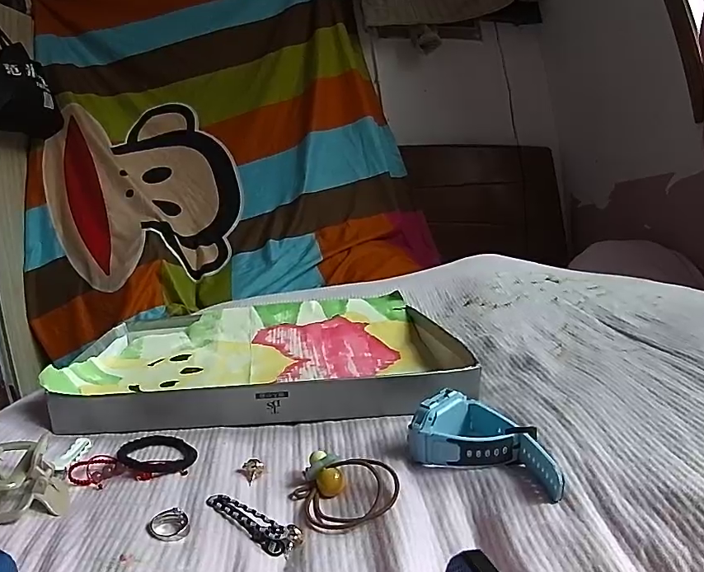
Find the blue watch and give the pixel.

x=483, y=440

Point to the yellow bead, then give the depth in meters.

x=328, y=480, 0.29 m

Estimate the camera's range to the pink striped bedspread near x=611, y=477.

0.25 m

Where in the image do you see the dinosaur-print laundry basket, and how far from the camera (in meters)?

I can't answer that: there isn't a dinosaur-print laundry basket in the photo.

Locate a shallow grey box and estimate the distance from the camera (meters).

x=265, y=403, 0.36 m

